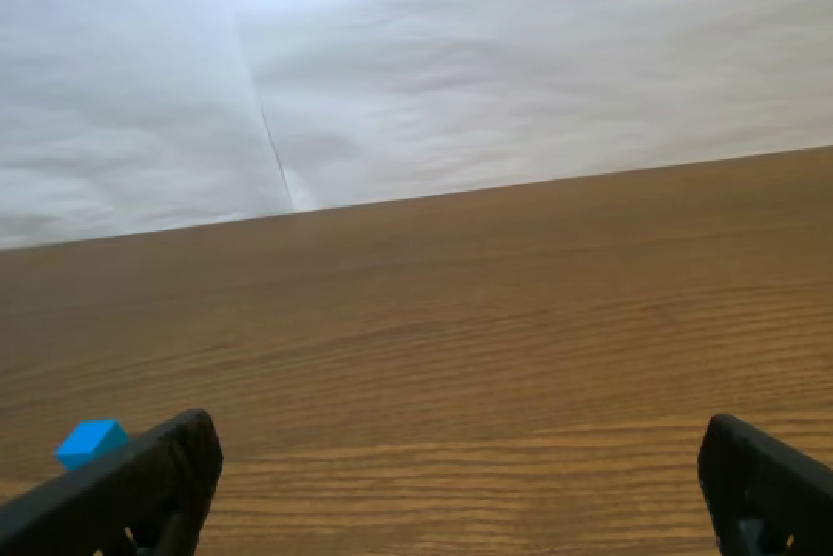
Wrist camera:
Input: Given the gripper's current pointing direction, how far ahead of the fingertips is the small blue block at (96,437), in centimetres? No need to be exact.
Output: Projected onto the approach axis, the distance from the fingertips to the small blue block at (96,437) comes to 16 cm.
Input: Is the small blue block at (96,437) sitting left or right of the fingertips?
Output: The small blue block at (96,437) lies to the gripper's left.
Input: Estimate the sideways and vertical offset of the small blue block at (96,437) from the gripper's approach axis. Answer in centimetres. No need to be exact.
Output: The alignment correction needed for the small blue block at (96,437) in the gripper's own frame is 23 cm to the left and 16 cm down.
